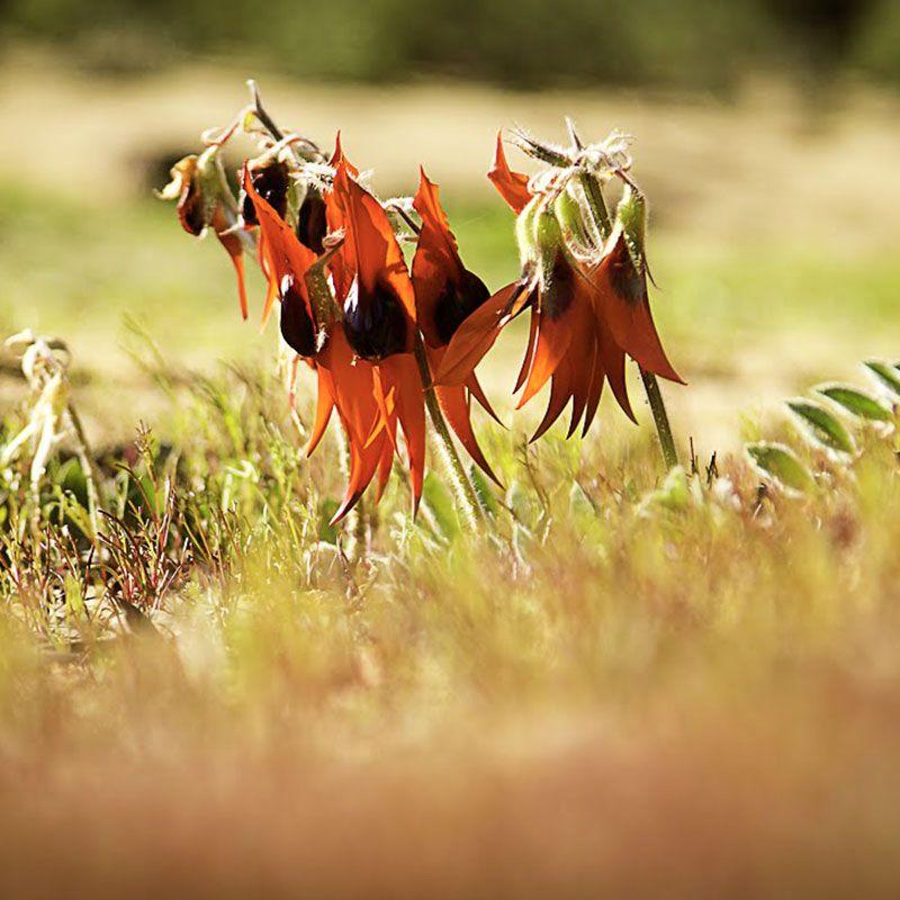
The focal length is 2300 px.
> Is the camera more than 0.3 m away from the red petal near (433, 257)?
Yes.
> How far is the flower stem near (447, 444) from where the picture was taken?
0.551 m.
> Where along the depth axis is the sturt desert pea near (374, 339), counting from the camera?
0.519 m.
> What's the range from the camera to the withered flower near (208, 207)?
0.610 m.
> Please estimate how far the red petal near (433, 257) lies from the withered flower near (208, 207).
0.098 m.
